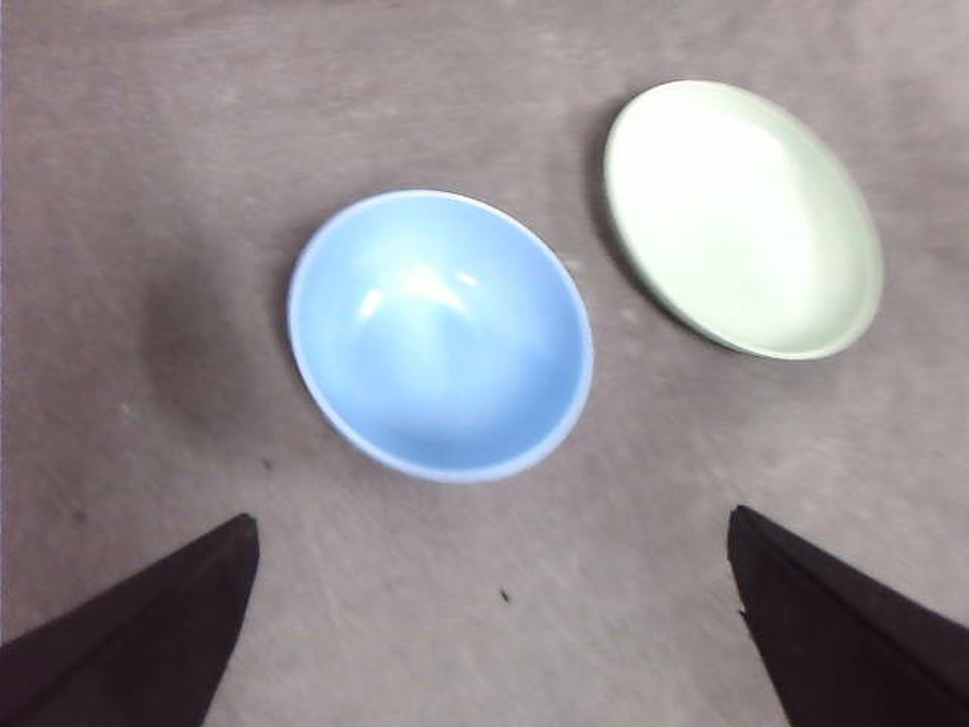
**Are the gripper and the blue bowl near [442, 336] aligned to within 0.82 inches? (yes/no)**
no

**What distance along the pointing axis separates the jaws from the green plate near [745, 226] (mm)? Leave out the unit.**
364

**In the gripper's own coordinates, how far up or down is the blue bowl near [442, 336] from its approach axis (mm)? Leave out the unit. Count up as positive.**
-38

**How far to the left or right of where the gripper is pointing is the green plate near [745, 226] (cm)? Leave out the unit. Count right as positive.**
16.7

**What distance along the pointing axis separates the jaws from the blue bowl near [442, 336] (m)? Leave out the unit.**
0.227

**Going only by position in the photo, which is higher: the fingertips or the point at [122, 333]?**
the point at [122, 333]

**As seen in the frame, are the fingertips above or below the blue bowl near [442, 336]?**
below

